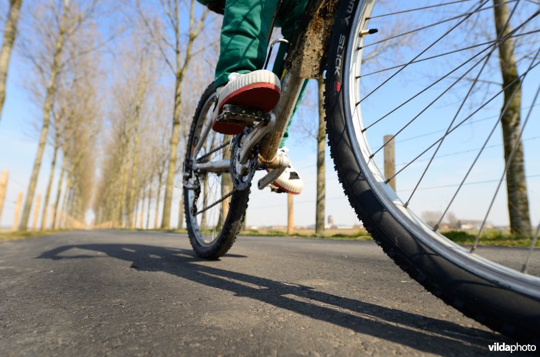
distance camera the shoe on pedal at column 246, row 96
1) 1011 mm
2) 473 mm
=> 1)
